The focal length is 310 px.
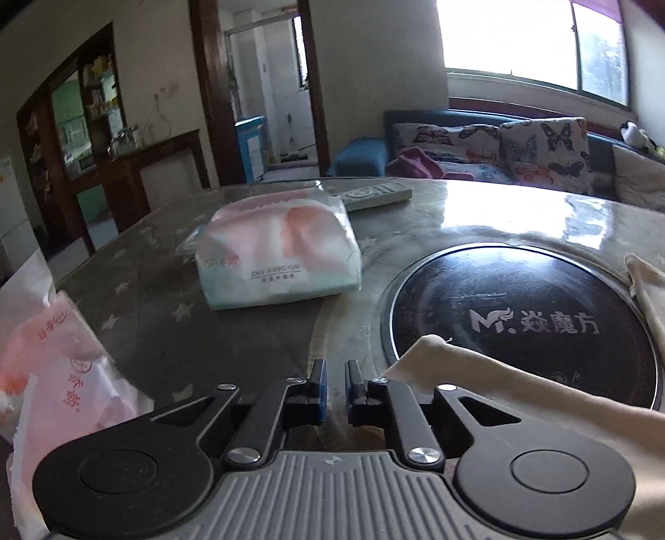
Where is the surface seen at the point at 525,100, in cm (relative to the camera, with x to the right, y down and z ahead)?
(153.7, -154.9, 178.9)

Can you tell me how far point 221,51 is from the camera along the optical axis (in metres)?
1.63

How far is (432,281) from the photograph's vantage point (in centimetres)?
24.8

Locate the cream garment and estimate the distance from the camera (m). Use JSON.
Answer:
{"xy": [519, 381], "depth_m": 0.151}

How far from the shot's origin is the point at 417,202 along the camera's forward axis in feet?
1.27

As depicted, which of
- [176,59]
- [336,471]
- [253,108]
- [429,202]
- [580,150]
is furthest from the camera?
[253,108]

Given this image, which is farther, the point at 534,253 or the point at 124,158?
the point at 124,158

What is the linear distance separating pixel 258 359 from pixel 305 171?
3224 millimetres

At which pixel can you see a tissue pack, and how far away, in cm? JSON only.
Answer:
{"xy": [278, 258], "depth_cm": 21.9}

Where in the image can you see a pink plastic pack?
[54,374]

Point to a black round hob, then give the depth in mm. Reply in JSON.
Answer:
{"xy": [523, 324], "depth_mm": 195}

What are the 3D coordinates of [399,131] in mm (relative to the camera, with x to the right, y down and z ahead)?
(357, -885, 1520)

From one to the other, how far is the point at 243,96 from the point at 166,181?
2.03 meters

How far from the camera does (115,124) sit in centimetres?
210.0

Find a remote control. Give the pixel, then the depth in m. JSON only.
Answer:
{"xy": [374, 195], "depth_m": 0.380}

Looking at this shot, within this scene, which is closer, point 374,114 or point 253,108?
point 374,114

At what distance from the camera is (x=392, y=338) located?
0.20 meters

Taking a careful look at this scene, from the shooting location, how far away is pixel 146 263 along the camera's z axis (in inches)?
13.36

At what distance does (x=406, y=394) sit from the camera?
95mm

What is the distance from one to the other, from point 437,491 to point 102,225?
154.03 inches

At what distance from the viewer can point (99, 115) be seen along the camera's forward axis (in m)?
1.93

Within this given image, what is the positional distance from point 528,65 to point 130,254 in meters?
2.96
